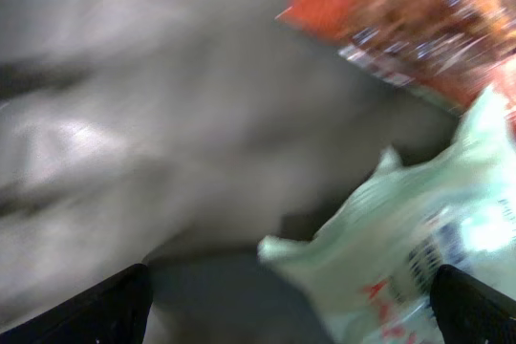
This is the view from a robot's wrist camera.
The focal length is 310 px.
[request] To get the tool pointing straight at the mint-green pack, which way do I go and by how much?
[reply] right 0.042 metres, up 0.023 metres
